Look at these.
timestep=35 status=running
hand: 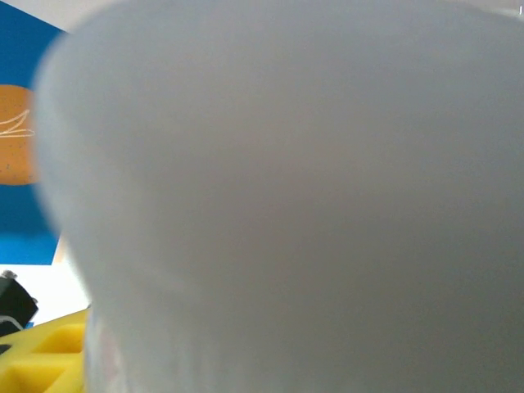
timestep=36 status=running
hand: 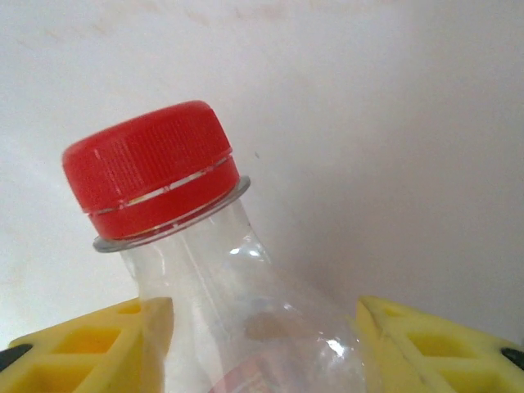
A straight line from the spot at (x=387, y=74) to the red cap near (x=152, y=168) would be 99 mm long.
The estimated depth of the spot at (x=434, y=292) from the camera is 142 mm.
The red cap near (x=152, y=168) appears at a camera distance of 59 mm.
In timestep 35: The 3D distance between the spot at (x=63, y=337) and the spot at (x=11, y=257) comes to 636 mm.
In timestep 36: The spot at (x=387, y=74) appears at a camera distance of 120 mm.
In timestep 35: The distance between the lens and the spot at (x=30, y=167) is 537 mm.
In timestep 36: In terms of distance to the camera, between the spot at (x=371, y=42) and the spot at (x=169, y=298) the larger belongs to the spot at (x=371, y=42).
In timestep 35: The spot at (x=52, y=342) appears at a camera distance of 65 mm.
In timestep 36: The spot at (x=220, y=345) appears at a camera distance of 72 mm.
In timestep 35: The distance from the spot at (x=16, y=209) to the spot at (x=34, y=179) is 58 mm.
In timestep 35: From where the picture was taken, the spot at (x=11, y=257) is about 559 mm away.
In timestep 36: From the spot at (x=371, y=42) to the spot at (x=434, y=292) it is 108 mm.
